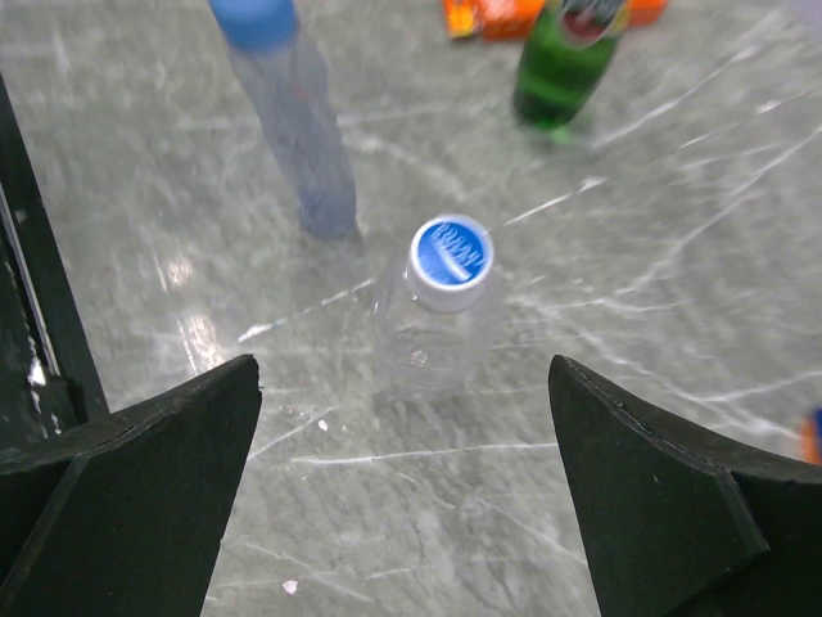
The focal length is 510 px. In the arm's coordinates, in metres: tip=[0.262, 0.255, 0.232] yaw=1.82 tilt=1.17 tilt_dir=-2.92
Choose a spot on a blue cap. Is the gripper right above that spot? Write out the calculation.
Blue cap: pixel (252, 25)
Spot straight below the gripper: (400, 423)
Gap right in the picture ≈ -0.062 m
Gap up in the picture ≈ 0.139 m
Picture right, in the arm's axes = (cos(yaw), sin(yaw)) = (cos(1.82), sin(1.82)) = (-0.247, 0.969)
Picture up, in the arm's axes = (-sin(yaw), cos(yaw)) = (-0.969, -0.247)
Move = gap right · picture right + gap up · picture up = -0.062 · (-0.247, 0.969) + 0.139 · (-0.969, -0.247) = (-0.119, -0.094) m
Target = tip + move = (0.262, 0.255) + (-0.119, -0.094) = (0.143, 0.161) m
Length of the move = √((-0.119)² + (-0.094)²) = 0.152 m
Lined up (within 0.02 m)? 0.152 ≥ 0.02, so no
